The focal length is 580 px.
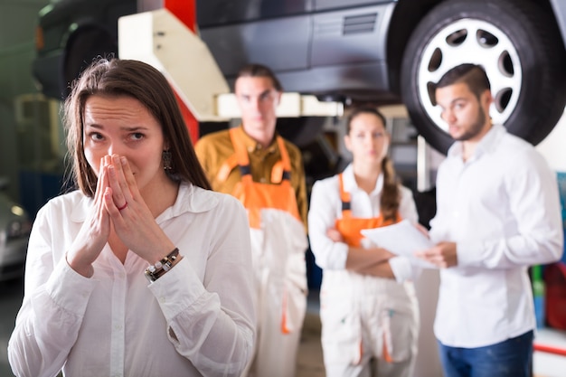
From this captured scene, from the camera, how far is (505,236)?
58.2 inches

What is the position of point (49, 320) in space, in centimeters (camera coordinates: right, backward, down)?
(-42, -104, 24)

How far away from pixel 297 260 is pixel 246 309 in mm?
964

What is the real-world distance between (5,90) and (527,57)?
88.3 inches

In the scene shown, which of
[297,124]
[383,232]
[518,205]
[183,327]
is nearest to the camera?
[183,327]

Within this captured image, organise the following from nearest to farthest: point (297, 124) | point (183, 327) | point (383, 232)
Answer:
point (183, 327)
point (383, 232)
point (297, 124)

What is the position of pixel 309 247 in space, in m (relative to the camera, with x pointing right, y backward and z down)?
(0.09, -2.04, 0.21)

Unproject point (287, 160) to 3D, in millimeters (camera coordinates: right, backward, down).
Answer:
(17, -2047, -98)

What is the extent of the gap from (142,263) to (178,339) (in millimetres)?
171

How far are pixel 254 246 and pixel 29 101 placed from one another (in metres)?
1.25

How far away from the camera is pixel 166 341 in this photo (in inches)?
42.8

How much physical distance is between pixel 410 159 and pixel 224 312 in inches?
36.1

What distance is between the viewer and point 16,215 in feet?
8.06

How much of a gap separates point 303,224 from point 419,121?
555 mm

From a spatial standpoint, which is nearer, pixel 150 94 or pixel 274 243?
pixel 150 94

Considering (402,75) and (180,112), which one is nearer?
(180,112)

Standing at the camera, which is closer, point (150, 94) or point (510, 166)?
point (150, 94)

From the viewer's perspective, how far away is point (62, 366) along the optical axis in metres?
1.16

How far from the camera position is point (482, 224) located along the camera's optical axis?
1.51 m

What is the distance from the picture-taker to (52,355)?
3.54 ft

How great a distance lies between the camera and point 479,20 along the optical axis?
1604 mm

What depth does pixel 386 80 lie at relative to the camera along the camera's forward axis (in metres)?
1.84

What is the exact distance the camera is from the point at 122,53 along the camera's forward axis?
1968 mm
